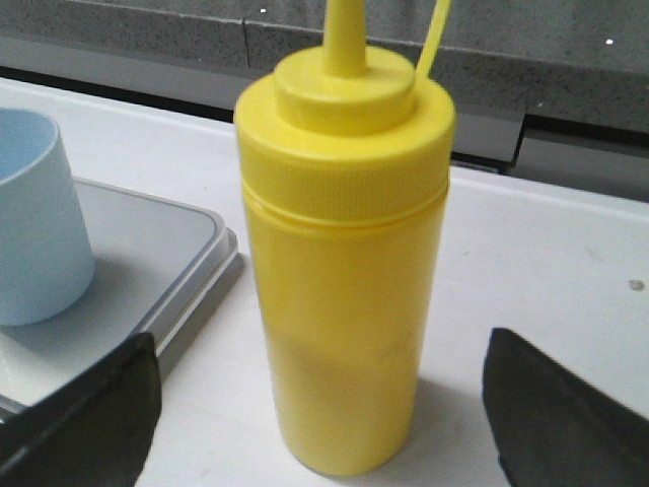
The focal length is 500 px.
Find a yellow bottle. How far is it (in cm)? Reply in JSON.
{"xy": [346, 131], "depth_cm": 12.3}
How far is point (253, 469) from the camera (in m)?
0.220
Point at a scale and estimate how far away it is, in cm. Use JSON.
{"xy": [165, 254], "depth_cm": 27.6}
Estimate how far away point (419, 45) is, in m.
0.352
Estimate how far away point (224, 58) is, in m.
0.423
